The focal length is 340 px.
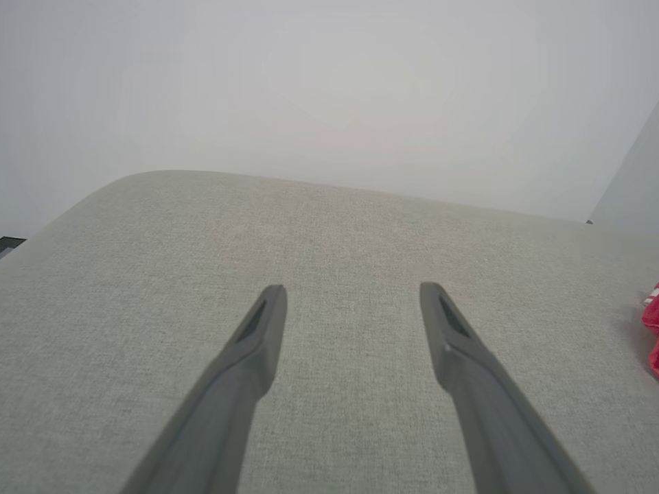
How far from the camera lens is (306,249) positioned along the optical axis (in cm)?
32.9

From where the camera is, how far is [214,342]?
23.6cm

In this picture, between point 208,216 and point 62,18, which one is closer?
point 208,216

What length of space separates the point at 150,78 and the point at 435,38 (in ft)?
1.76

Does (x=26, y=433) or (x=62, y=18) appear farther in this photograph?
(x=62, y=18)

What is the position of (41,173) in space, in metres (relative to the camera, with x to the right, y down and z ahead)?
(-0.659, -0.168, 0.793)

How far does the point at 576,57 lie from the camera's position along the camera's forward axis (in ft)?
1.82

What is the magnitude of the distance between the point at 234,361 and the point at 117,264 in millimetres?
276

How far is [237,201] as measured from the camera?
0.41 m

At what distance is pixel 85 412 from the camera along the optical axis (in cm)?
19.5

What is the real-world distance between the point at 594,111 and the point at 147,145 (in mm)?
913

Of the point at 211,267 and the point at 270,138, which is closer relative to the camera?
the point at 211,267

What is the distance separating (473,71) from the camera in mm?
585

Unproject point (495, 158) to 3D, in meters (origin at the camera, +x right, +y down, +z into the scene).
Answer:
(0.347, -0.185, 0.672)

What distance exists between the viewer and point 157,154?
2.417ft

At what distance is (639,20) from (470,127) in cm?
33.8

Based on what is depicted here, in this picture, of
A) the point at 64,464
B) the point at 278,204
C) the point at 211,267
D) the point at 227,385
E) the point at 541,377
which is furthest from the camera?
the point at 278,204

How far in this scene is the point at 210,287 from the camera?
0.28m

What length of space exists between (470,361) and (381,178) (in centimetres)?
67.3

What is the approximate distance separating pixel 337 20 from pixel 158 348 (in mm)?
577

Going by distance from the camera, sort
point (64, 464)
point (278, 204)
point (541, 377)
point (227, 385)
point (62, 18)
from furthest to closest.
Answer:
1. point (62, 18)
2. point (278, 204)
3. point (541, 377)
4. point (64, 464)
5. point (227, 385)

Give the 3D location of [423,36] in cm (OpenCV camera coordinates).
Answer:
(16.3, -37.1, 56.1)

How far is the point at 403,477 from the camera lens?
0.593 feet
